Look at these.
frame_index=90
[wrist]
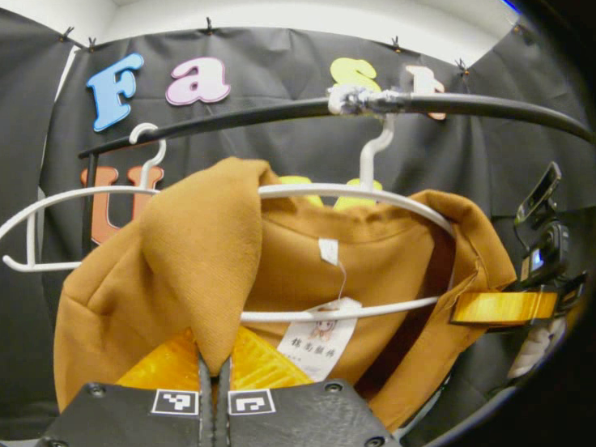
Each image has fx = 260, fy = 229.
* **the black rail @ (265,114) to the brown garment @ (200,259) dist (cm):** 14.7
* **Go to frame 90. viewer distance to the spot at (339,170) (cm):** 72.6
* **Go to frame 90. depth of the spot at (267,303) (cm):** 16.2
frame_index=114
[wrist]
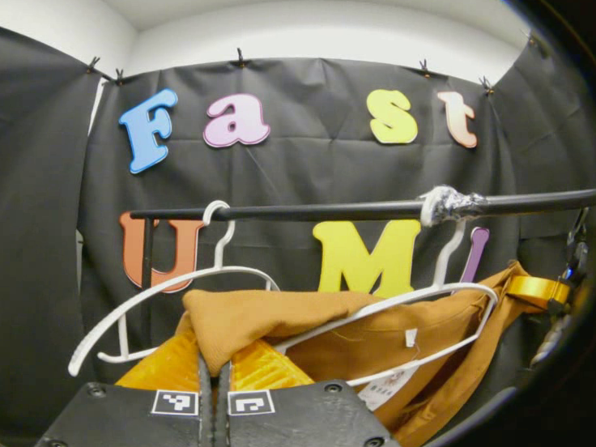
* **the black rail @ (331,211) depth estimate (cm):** 22.4
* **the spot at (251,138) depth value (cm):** 73.4
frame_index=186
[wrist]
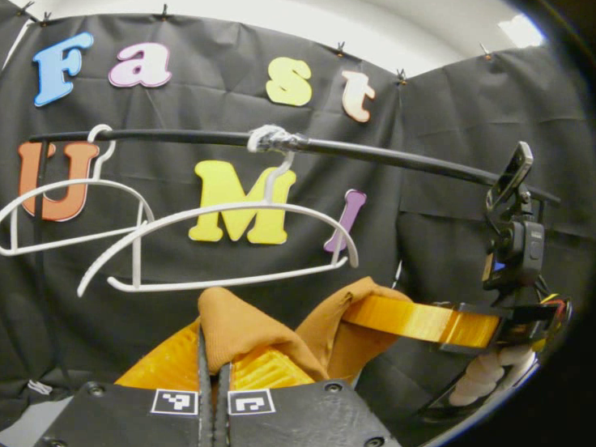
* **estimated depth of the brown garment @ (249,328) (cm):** 11.5
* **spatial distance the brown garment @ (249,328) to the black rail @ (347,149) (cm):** 21.1
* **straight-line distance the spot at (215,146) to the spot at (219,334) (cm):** 73.3
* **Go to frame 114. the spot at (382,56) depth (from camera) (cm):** 115.5
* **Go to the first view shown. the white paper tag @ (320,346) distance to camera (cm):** 16.6
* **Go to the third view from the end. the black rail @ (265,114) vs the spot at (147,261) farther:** black rail @ (265,114)
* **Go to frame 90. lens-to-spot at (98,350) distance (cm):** 10.5
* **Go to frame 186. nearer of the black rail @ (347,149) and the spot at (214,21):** black rail @ (347,149)
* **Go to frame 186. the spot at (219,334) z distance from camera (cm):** 10.8
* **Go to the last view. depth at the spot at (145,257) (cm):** 67.3
